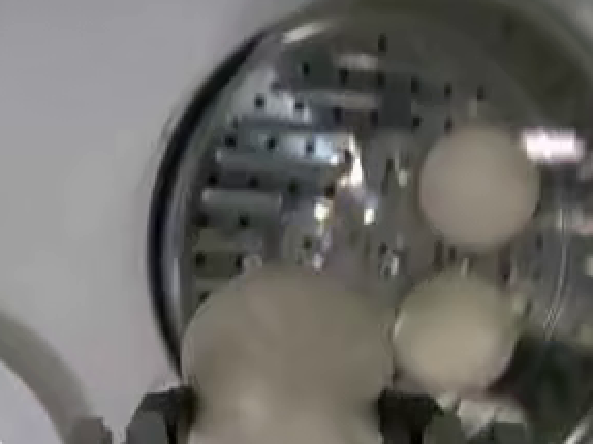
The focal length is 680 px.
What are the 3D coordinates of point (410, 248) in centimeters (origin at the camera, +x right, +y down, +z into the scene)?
(7.1, 1.7, 43.6)

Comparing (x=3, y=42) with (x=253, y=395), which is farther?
(x=3, y=42)

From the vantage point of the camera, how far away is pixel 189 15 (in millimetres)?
526

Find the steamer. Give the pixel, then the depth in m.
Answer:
[267, 110], 0.395 m

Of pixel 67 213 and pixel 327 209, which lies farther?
pixel 67 213

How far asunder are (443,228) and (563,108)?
10.7 centimetres

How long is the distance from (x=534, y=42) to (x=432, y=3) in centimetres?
6.4

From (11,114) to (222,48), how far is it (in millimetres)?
169

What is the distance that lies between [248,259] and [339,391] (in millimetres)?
180

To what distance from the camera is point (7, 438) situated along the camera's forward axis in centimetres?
46.9

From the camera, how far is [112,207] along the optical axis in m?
0.51

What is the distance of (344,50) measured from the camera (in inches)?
16.21

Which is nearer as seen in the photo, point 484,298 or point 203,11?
point 484,298

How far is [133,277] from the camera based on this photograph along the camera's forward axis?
1.691 feet

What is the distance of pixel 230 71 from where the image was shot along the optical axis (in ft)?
1.23

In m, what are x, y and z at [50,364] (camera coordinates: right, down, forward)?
(-0.186, 0.107, 0.494)

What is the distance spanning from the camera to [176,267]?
37.0 centimetres

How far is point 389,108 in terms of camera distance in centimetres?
42.5
